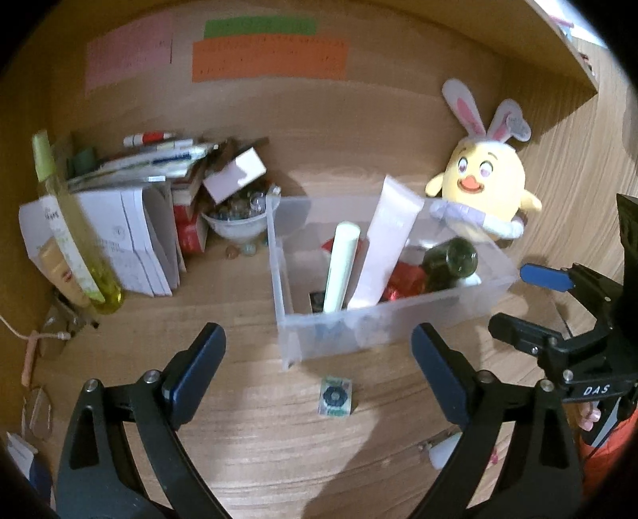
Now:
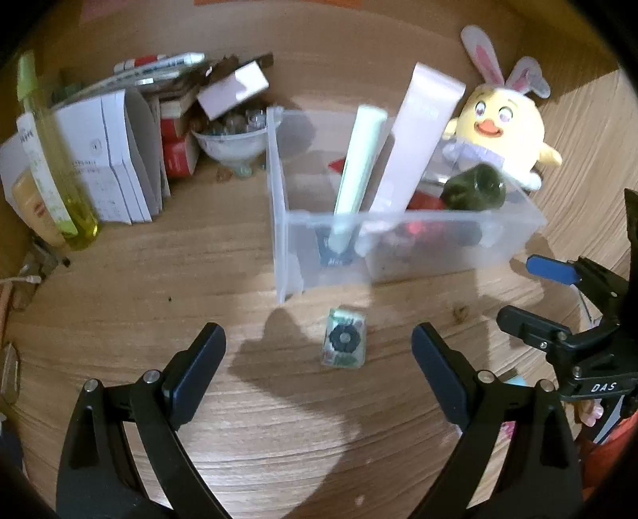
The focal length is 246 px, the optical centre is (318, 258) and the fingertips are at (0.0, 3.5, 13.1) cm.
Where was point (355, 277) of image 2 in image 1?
[344, 346]
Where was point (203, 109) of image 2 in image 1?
[209, 193]
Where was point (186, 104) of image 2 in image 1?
[194, 190]
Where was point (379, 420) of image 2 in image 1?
[365, 456]
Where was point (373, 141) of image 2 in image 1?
[349, 255]
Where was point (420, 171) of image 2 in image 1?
[392, 266]
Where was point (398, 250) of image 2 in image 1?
[381, 321]
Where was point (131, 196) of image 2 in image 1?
[153, 274]
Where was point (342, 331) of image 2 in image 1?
[333, 391]
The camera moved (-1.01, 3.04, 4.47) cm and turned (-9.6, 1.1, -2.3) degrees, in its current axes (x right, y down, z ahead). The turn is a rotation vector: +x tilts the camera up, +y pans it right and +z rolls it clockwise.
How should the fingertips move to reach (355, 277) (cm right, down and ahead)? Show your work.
Match in image 1: (344, 346)
Lens distortion: too large to triangulate
Depth: about 17.3 cm
Right of the camera = (x - centre x) * depth / focal length = (355 - 318) * 17.3 / 246 = 2.6 cm
Down from the camera = (y - centre y) * depth / focal length = (277 - 258) * 17.3 / 246 = 1.3 cm
Offset = (right, down, depth) - fingertips = (2.6, 1.3, 17.3) - (0.0, 3.5, 13.1) = (2.6, -2.2, 4.2) cm
Would the fingertips close on that exact spot? no
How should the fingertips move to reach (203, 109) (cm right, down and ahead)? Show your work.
Match in image 1: (209, 193)
Lens distortion: too large to triangulate
Depth: about 21.5 cm
Right of the camera: about -12.9 cm
Down from the camera: about -16.7 cm
Offset = (right, down, depth) - fingertips = (-12.9, -16.7, 21.5) - (0.0, 3.5, 13.1) = (-12.9, -20.2, 8.4) cm
Would the fingertips close on that exact spot? no
